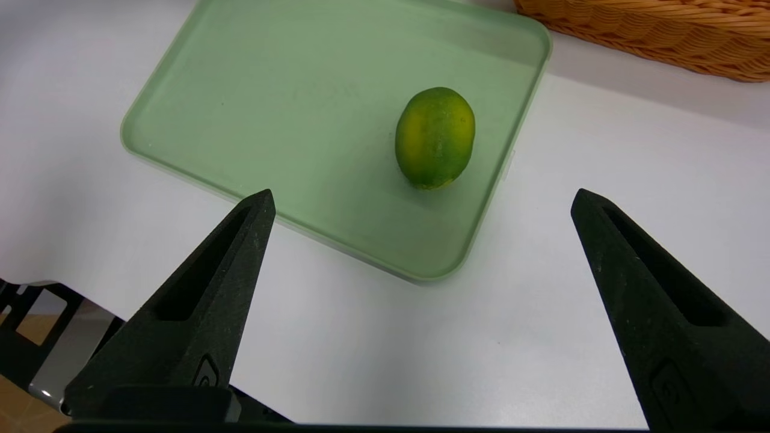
### Edge to edge, how wide is the lime at pixel (435, 138)? Use cm. No need to be exact.
The real-world width of the lime at pixel (435, 138) is close to 6 cm.

### In terms of distance to the camera, which is greater: the tray at pixel (270, 121) or the lime at pixel (435, 138)?
For the tray at pixel (270, 121) versus the lime at pixel (435, 138), the deeper object is the tray.

